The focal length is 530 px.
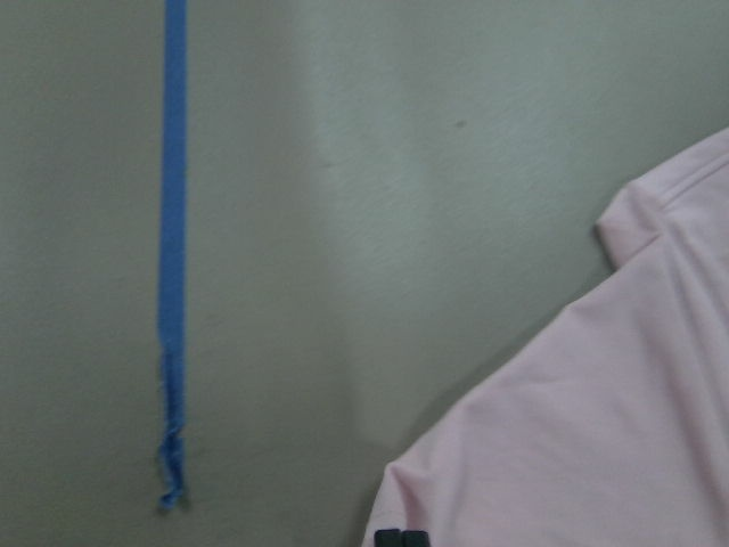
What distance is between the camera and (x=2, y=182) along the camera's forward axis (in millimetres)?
224

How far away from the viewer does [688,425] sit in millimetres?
222

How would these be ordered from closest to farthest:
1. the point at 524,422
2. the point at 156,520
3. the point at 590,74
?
the point at 156,520 → the point at 524,422 → the point at 590,74

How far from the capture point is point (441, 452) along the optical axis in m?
0.204

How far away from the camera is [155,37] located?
10.10 inches

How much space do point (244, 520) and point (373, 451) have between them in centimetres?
5.3

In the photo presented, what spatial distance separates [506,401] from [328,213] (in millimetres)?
110

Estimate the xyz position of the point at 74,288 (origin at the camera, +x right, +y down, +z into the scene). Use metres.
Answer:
(-0.117, 0.005, 0.213)

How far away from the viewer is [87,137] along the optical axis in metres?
0.235

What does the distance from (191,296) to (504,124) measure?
0.555 feet

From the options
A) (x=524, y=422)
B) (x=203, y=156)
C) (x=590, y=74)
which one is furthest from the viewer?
(x=590, y=74)

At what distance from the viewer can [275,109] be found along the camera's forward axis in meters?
0.251

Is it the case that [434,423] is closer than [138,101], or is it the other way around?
[434,423]

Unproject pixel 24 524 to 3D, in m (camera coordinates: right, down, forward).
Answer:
(-0.119, 0.087, 0.184)

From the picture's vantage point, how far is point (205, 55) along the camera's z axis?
0.840 feet

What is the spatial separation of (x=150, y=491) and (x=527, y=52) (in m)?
0.270

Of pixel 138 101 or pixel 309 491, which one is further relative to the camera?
pixel 138 101

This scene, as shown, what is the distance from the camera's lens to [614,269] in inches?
9.59

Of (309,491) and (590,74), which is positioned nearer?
(309,491)

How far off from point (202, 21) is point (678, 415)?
0.935ft

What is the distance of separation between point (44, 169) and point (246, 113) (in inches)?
3.56

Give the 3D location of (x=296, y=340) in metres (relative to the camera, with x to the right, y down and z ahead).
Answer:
(-0.028, 0.026, 0.216)

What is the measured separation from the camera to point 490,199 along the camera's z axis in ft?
0.813
